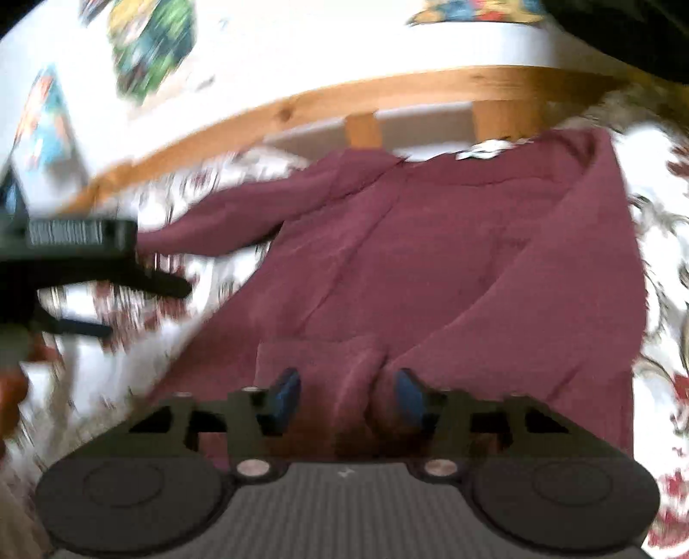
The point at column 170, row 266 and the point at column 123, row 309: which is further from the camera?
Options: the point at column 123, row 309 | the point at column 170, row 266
the point at column 170, row 266
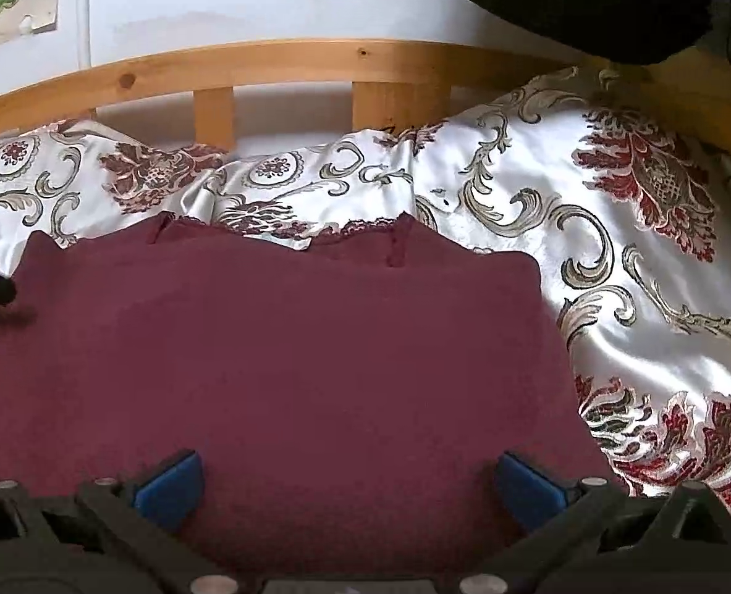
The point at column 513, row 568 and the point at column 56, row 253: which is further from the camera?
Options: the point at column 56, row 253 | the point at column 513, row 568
the point at column 56, row 253
